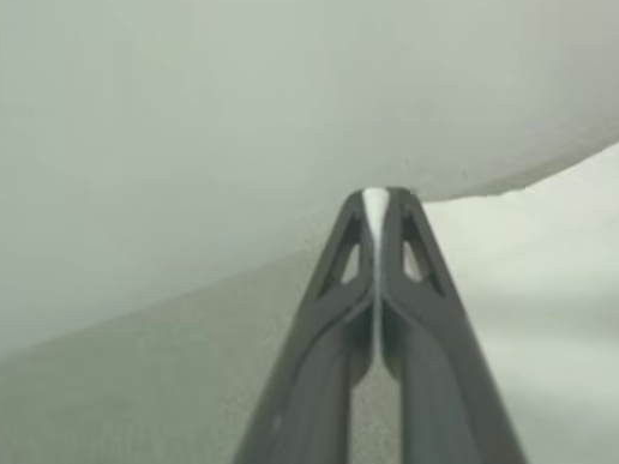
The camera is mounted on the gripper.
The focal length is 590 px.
pixel (1, 462) or pixel (587, 98) in front ... pixel (1, 462)
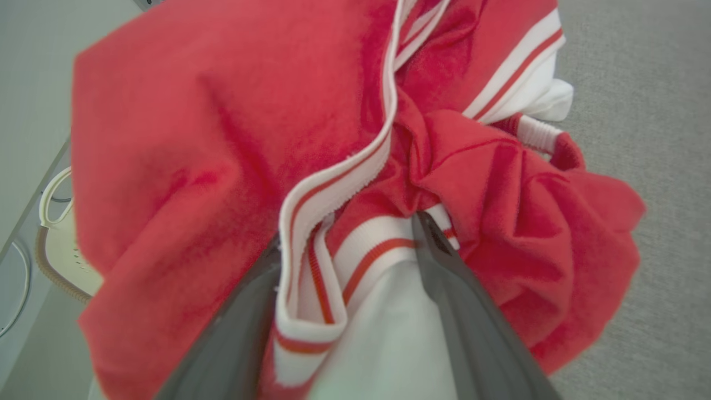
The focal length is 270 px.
pixel (625, 18) or pixel (600, 351) in front ... pixel (600, 351)
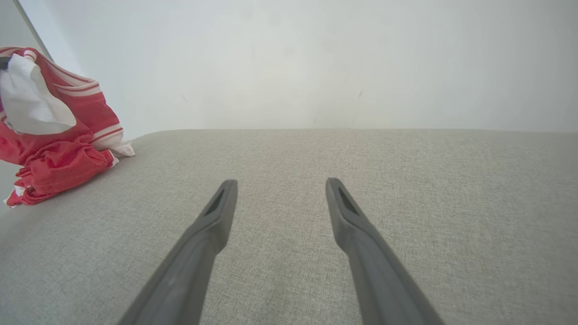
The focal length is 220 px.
pixel (179, 23) or pixel (130, 243) in front ... pixel (130, 243)
